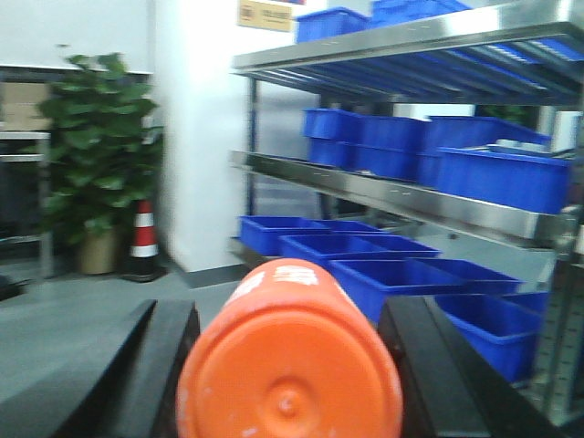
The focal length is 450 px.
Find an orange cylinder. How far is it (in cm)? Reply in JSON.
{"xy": [292, 360], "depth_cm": 8.3}
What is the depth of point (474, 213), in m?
1.227
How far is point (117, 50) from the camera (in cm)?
360.6
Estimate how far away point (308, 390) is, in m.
0.082
